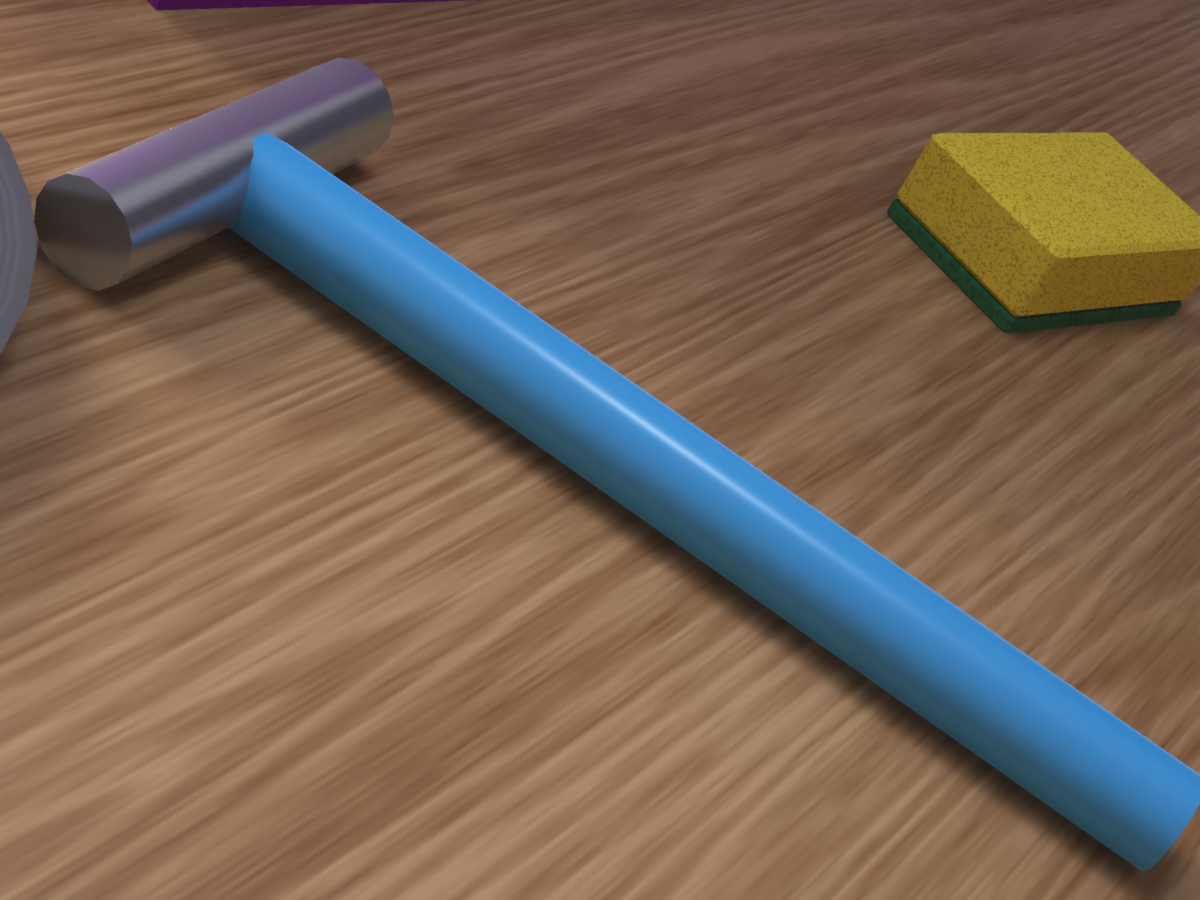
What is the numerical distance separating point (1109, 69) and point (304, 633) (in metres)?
0.555

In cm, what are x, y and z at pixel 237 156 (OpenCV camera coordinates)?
(-8.5, -6.9, 48.0)

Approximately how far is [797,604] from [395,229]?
0.422 feet

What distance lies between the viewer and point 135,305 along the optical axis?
462mm

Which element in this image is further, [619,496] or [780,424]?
[780,424]

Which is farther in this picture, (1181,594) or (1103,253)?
(1103,253)

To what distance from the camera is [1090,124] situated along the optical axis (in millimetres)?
793

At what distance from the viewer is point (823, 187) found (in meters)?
0.654

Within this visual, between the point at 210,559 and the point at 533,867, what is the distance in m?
0.090

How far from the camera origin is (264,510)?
1.404 ft

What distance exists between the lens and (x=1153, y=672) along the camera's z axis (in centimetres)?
52.0

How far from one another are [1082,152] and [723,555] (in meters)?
0.280

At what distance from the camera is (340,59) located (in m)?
0.535

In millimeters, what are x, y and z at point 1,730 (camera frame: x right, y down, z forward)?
(-104, 49, 357)

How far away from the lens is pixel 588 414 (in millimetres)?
466

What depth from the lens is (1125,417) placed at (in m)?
0.619
